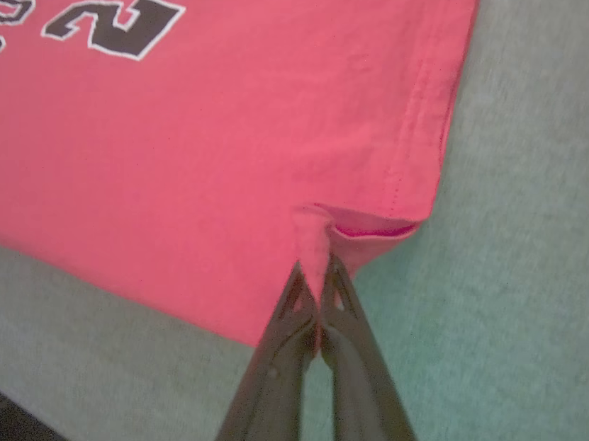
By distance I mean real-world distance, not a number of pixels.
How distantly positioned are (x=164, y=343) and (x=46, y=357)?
0.265 ft

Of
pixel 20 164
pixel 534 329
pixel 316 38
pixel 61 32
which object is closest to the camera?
pixel 534 329

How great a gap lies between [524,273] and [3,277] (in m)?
0.285

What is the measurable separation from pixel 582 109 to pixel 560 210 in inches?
2.00

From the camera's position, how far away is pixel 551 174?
14.7 centimetres

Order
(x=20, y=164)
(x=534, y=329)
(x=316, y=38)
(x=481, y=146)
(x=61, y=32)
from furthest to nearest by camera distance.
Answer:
(x=61, y=32) > (x=20, y=164) > (x=316, y=38) > (x=481, y=146) > (x=534, y=329)

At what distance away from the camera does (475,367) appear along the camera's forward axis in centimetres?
13.7

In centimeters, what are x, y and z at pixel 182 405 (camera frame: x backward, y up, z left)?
(-16.9, -9.1, 5.5)

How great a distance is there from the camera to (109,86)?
0.208 meters

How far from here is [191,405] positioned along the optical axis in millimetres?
167

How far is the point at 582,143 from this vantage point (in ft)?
0.483

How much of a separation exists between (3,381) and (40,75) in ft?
0.618

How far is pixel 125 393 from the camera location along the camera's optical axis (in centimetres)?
18.0

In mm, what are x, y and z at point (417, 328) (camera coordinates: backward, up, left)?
(-146, -47, -53)

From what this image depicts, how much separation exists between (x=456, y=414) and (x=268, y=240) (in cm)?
10.7

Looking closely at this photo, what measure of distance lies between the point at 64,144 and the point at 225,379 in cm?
15.8

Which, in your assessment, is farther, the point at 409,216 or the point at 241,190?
the point at 241,190

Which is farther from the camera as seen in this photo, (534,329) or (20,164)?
(20,164)

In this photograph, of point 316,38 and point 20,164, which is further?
point 20,164

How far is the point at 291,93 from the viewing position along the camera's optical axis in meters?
0.179

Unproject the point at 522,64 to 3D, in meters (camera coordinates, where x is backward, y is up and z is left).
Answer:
(-0.164, 0.076, -0.110)

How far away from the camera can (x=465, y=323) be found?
0.141m

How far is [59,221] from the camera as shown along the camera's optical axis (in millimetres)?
186
